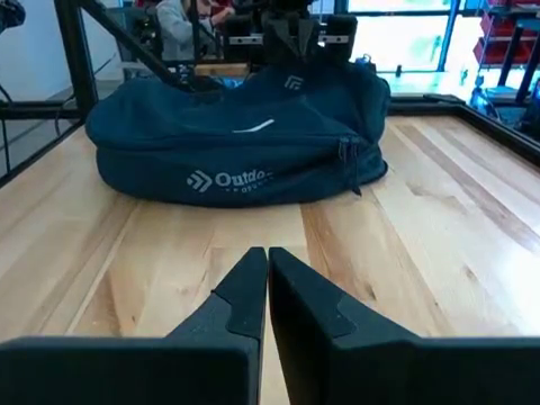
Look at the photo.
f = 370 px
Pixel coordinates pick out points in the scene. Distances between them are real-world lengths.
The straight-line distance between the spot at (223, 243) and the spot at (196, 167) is 89 mm.
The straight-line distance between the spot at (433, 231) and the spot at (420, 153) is 209 mm.
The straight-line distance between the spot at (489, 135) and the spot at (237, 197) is 468 mm.
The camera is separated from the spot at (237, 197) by 404 mm.
